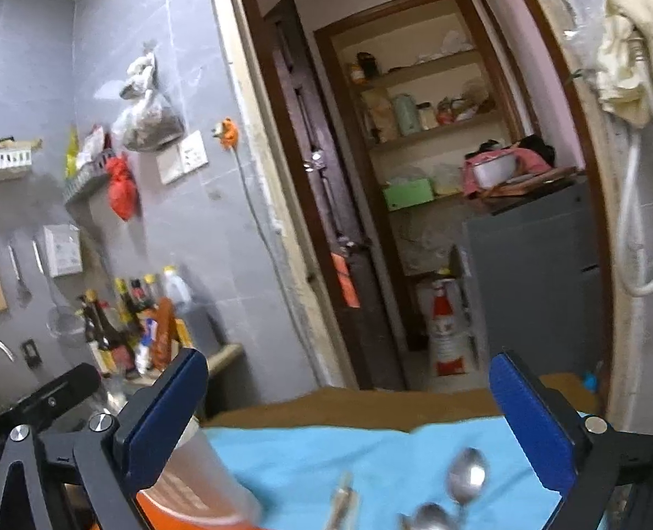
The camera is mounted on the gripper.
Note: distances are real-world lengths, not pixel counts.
> What's the spatial distance between point 312,297 and point 305,219? Roughly is fine.
180 mm.
> What's the spatial distance between point 524,181 and point 144,202? Roughly is fine.
1204 mm.
> What's the spatial distance between point 518,499 and point 485,353? Roughly is fine.
989 mm.
> Looking at this photo, is point 410,330 or point 305,219 farther from where the picture was taken?
Point 410,330.
> Can you tell me which is farther away, point 518,499 or point 524,181?
Point 524,181.
